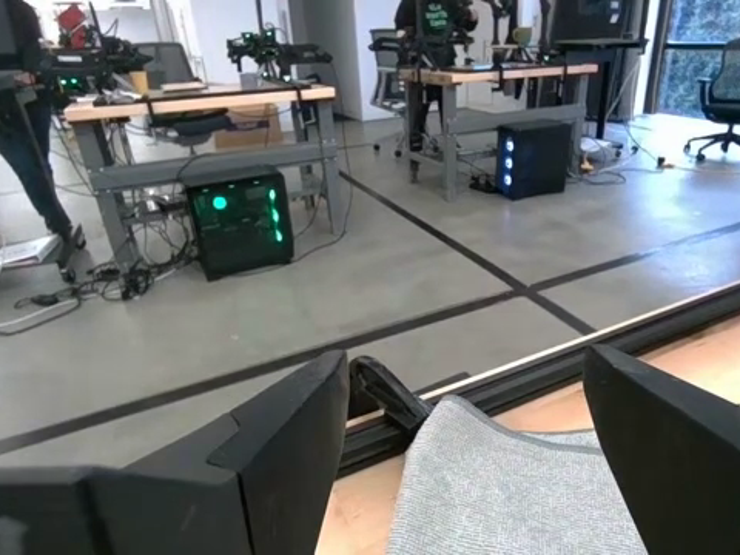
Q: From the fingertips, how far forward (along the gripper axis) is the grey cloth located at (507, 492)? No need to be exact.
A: About 5 in
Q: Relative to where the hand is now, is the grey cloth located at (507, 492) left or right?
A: Right
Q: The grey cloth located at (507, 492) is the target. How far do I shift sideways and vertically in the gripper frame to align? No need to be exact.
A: Right by 2 in, then down by 6 in
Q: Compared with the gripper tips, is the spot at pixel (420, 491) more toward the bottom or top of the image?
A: Bottom
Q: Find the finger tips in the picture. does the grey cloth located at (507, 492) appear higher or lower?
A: Lower
